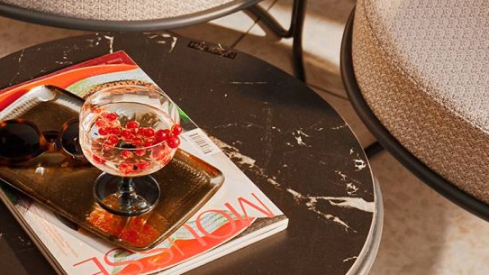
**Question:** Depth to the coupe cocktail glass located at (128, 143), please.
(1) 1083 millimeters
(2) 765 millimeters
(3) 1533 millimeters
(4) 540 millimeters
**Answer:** 3

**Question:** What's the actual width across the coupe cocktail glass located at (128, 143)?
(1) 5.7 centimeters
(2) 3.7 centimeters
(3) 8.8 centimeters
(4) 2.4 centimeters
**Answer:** 3

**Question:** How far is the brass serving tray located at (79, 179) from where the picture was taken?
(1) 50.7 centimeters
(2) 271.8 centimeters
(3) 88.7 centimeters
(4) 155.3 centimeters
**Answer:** 4

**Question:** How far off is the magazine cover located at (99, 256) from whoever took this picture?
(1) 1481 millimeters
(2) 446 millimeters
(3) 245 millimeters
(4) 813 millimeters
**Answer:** 1

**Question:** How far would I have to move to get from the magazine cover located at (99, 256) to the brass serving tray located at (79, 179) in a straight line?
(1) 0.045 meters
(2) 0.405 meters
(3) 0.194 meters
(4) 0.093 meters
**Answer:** 4

